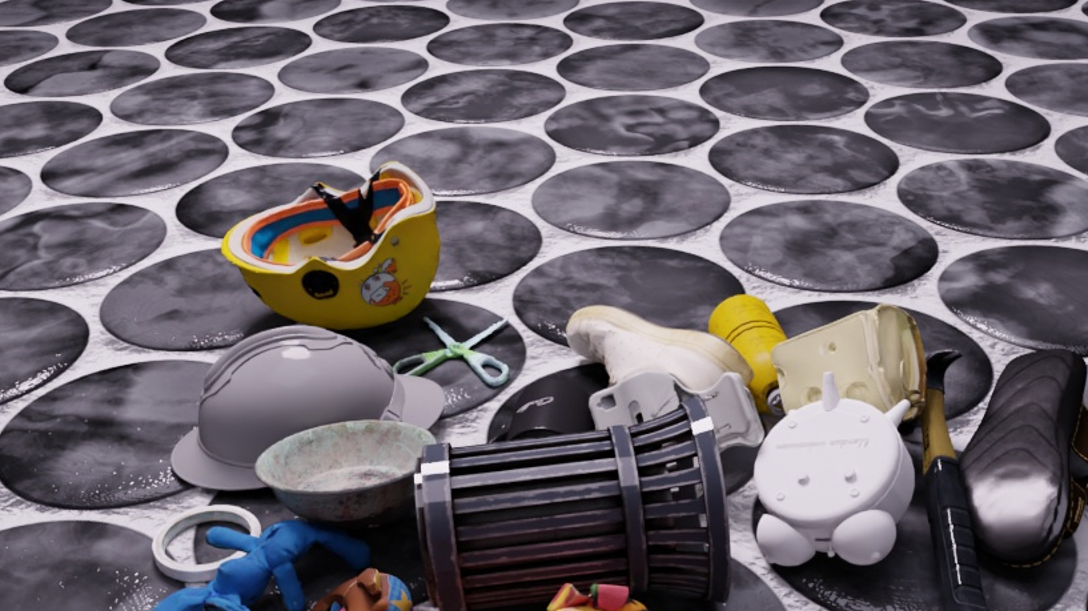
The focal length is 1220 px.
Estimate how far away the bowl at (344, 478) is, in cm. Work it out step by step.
Opposite edges: (255, 467), (418, 467)
True size: about 14.1 cm
Size in the image = 418 - 255 = 163 px
Depth = focal length * true size / size in the image = 1220 * 14.1 / 163 = 105.5 cm
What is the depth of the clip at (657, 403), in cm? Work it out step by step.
Opposite edges: (591, 395), (751, 474)
True size: about 16.0 cm
Size in the image = sqrt((751 - 591)^2 + (474 - 395)^2) = 178 px
Depth = focal length * true size / size in the image = 1220 * 16.0 / 178 = 109.7 cm
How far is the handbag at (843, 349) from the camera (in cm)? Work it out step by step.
Opposite edges: (772, 358), (925, 358)
True size: about 14.1 cm
Size in the image = 925 - 772 = 153 px
Depth = focal length * true size / size in the image = 1220 * 14.1 / 153 = 112.4 cm
